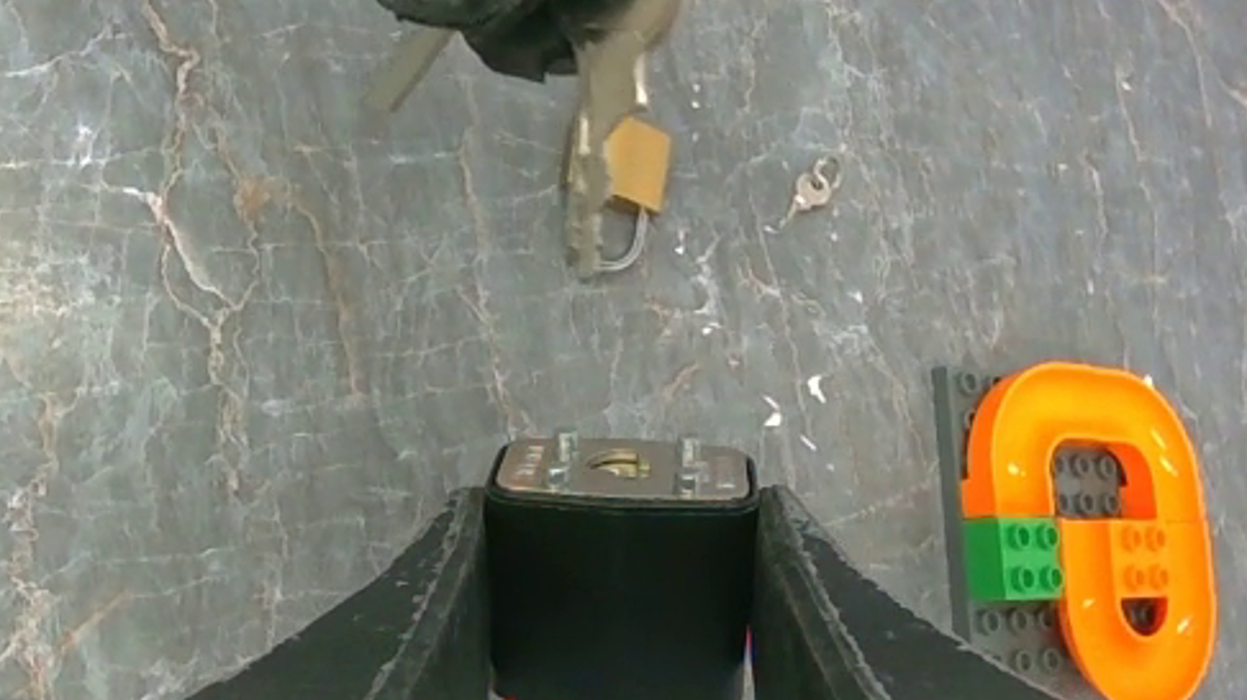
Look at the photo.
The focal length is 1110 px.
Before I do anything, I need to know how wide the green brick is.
Around 0.036 m.

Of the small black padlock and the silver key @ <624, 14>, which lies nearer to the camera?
The silver key.

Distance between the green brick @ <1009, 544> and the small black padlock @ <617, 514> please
Around 0.329 m.

